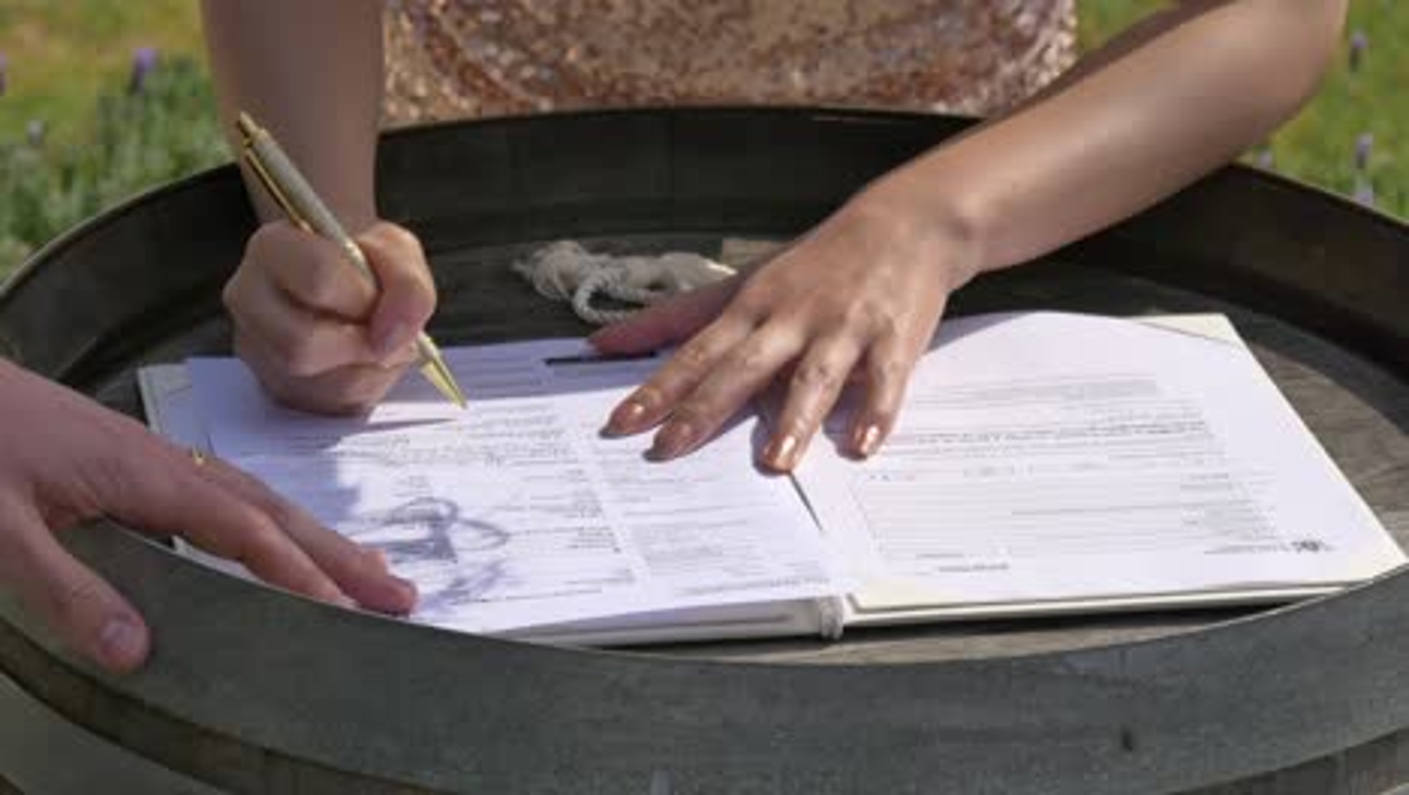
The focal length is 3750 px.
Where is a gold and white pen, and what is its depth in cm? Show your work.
Pixel: (326, 227)
Edges: (239, 118), (465, 402)
Apparent size = sqrt((465 - 239)**2 + (402 - 118)**2) = 363 px
Physical size ~ 13.0 cm
Depth = focal length * physical size / apparent size = 3750 * 13.0 / 363 = 134.3 cm
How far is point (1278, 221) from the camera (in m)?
1.559
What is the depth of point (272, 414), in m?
1.383
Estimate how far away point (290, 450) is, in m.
1.350
